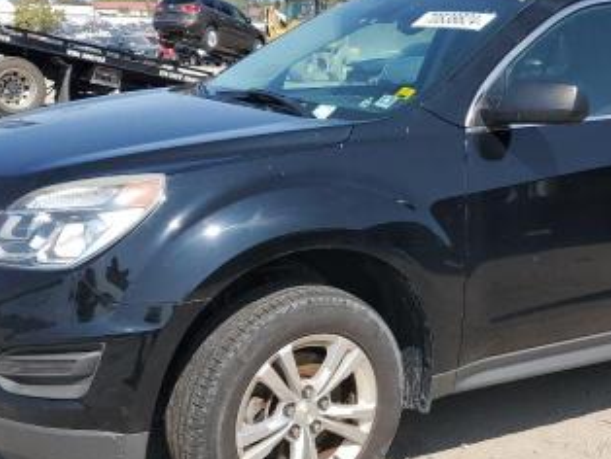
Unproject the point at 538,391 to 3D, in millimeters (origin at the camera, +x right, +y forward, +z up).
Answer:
(1040, 4630, -727)

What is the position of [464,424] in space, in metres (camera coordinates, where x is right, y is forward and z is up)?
(0.65, 4.25, -0.80)

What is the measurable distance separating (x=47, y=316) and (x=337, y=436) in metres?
1.03

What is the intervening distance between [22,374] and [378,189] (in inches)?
47.2

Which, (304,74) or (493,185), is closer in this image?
(493,185)

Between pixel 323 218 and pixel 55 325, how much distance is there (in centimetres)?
84

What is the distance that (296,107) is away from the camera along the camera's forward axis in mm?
3774

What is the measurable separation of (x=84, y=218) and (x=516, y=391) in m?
2.34

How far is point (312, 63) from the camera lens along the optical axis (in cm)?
431

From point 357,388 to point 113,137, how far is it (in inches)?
44.1

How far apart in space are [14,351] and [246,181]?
32.1 inches

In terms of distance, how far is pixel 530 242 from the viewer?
3637 mm

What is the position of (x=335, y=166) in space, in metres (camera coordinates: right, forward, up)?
(0.10, 3.31, 0.20)

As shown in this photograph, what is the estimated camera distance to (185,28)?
91.5 feet

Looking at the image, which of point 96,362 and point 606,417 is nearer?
point 96,362

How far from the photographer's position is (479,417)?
433cm

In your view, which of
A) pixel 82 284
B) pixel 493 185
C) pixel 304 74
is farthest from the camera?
pixel 304 74

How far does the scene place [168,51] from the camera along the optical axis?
2667cm

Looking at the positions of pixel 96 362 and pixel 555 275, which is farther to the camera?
pixel 555 275

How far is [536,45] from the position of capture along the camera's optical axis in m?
3.80

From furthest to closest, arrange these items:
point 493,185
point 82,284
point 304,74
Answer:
1. point 304,74
2. point 493,185
3. point 82,284

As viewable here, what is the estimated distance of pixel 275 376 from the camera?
3223 mm

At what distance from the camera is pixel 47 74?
666 inches
